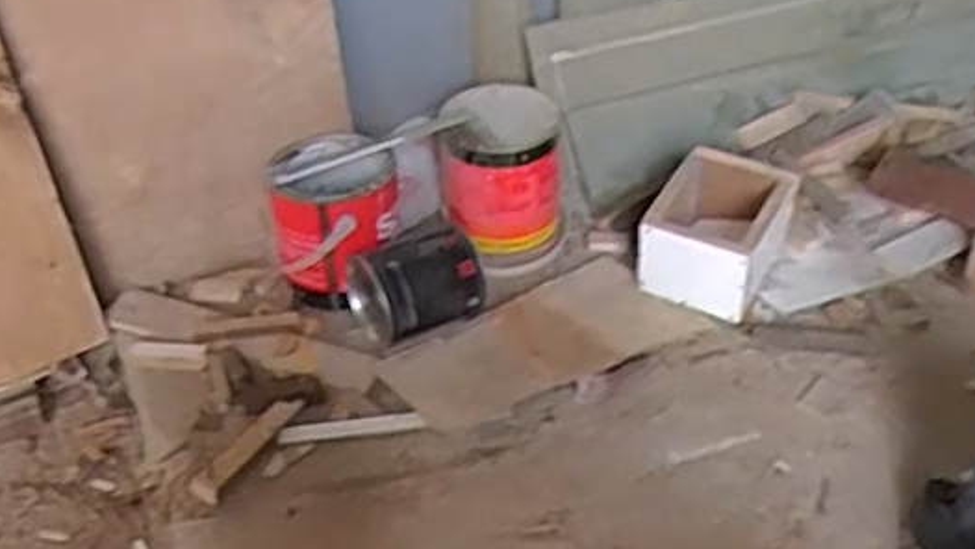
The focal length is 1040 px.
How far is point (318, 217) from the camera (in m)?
1.155
